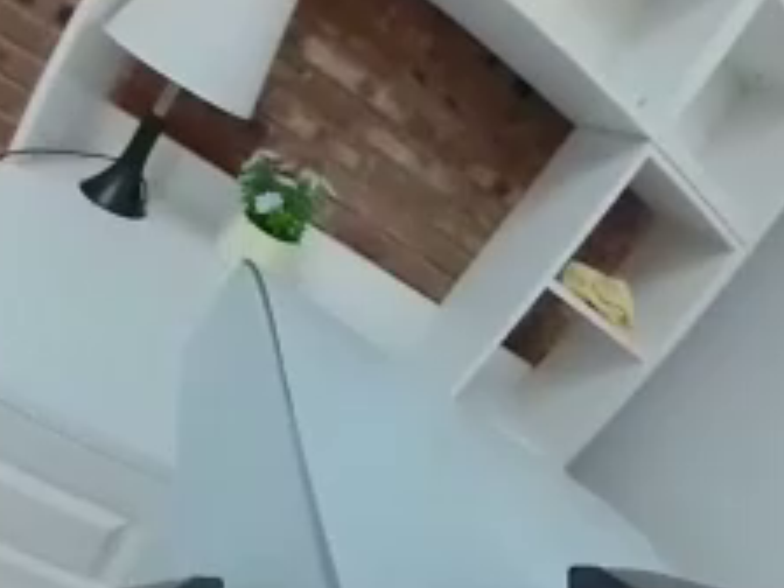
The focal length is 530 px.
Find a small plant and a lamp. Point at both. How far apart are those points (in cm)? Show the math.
Small plant: pixel (281, 197), depth: about 67.5 cm
Lamp: pixel (204, 22), depth: about 52.5 cm
Gap in the image plane: about 18.1 cm
Depth gap = 67.5 - 52.5 = 15.0 cm
Total distance = sqrt(gap in the image plane^2 + depth gap^2) = sqrt(18.1^2 + 15.0^2) = 23.5 cm
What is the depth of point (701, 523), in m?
0.943
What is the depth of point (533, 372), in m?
1.078
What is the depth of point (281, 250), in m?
0.727
